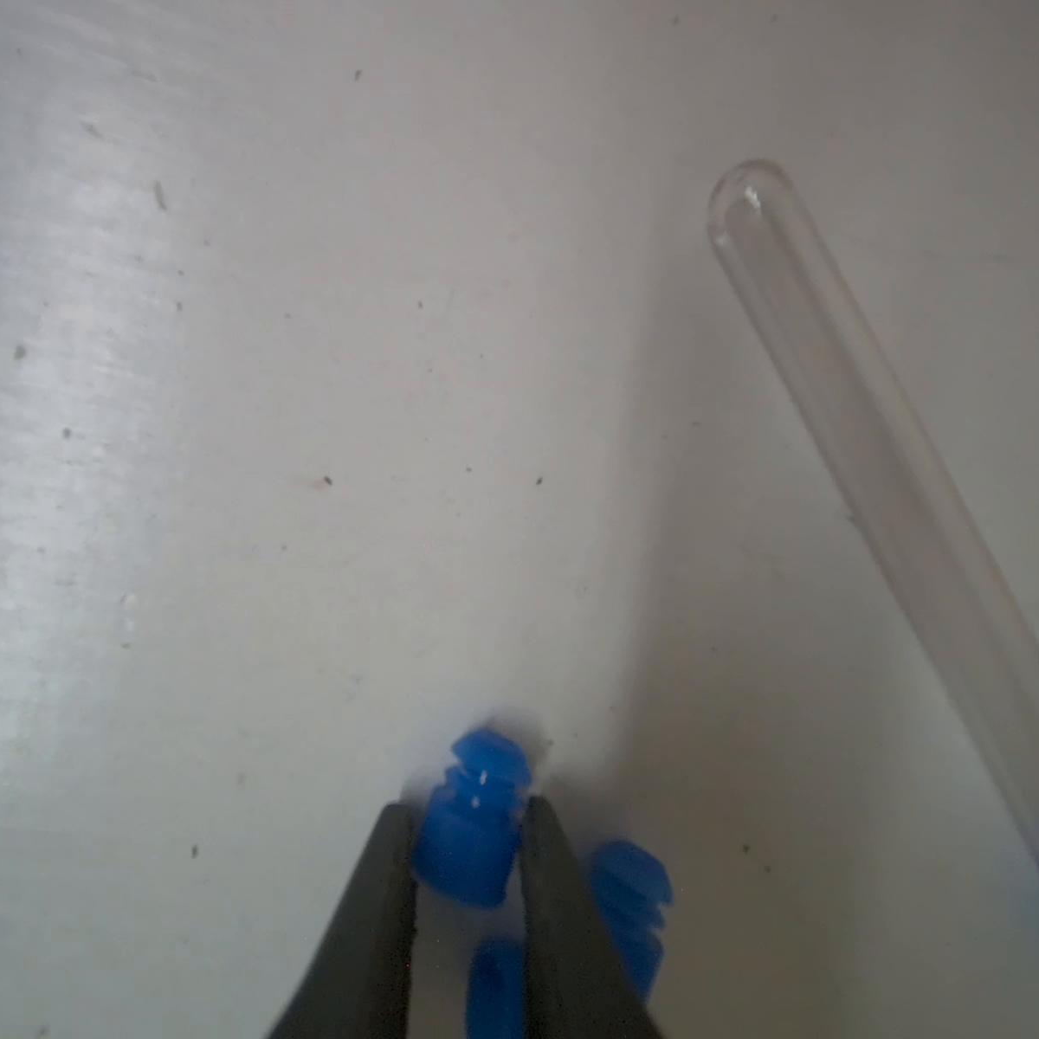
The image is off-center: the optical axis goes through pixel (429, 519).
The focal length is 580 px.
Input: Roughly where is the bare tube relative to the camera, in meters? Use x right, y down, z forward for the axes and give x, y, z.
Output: (0.084, -0.009, 0.114)
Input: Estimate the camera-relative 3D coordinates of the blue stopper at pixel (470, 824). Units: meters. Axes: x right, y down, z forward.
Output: (0.003, 0.045, 0.090)
